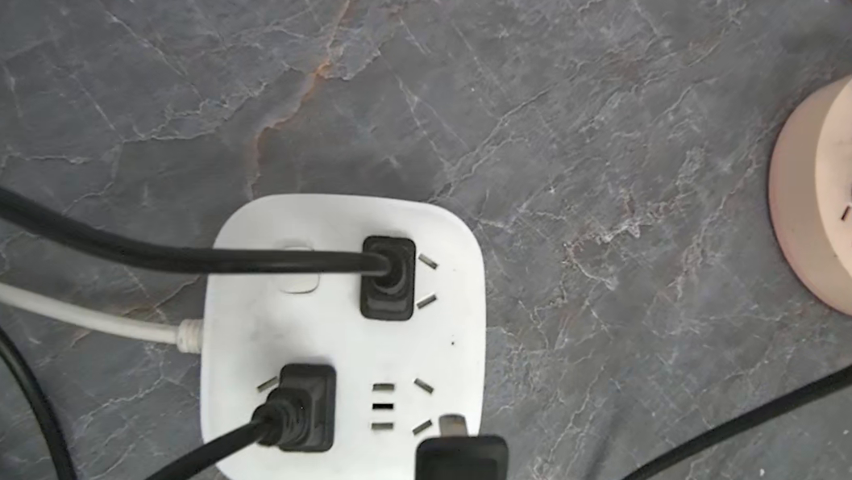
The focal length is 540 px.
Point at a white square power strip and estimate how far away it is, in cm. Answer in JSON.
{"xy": [277, 319], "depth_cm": 18.8}
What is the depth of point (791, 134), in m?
0.247
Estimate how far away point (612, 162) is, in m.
0.244
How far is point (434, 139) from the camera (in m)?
0.232
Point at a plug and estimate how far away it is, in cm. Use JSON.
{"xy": [298, 406], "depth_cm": 16.1}
